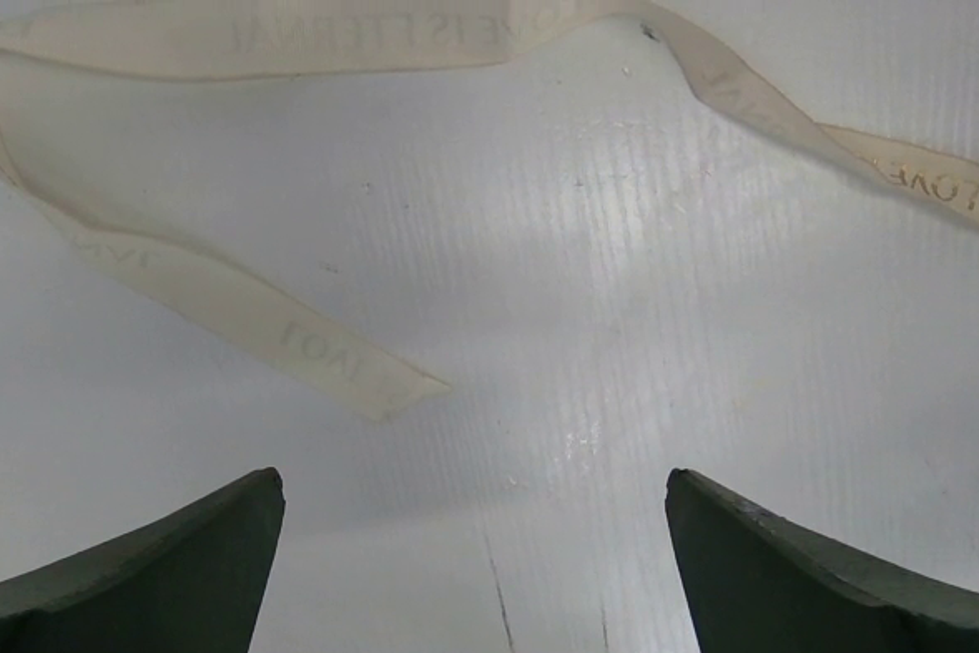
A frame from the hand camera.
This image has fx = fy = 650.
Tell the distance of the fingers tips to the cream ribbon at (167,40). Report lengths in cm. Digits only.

17.4

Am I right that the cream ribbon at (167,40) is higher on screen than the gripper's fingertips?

yes

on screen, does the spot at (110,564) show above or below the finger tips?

below

